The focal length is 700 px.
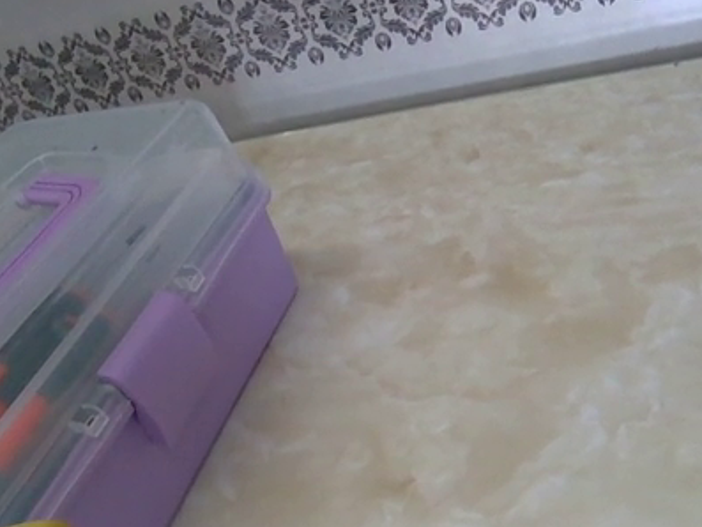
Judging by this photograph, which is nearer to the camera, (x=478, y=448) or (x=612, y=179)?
(x=478, y=448)

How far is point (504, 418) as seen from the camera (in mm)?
304

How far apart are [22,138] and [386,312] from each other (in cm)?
21.2

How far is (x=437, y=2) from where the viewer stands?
54.4cm

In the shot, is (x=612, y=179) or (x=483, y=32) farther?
(x=483, y=32)

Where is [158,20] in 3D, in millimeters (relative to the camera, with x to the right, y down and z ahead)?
(-159, -202, 606)

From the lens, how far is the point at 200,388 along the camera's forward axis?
0.322 metres

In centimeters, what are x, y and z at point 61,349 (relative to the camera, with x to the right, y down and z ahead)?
(-11.1, 3.3, 27.9)

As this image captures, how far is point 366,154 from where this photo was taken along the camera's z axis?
0.527 m

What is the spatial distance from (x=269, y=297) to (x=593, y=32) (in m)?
0.337

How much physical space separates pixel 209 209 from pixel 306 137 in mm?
244

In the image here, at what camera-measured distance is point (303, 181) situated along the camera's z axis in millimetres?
526

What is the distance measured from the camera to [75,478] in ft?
0.860

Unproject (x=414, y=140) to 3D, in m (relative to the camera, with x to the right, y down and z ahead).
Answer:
(0.048, -0.091, 0.522)

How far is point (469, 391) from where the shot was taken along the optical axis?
0.322 metres

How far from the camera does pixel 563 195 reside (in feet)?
1.357

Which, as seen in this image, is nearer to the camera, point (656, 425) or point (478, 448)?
point (656, 425)

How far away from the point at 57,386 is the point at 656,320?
0.260 meters

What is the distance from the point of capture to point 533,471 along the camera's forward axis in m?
0.279

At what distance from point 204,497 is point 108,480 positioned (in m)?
0.059

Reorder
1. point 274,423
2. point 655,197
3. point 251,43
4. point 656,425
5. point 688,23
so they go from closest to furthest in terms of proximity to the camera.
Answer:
point 656,425 < point 274,423 < point 655,197 < point 688,23 < point 251,43

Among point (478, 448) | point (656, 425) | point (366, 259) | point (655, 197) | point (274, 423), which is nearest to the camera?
point (656, 425)

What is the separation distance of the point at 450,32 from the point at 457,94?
4.9 cm
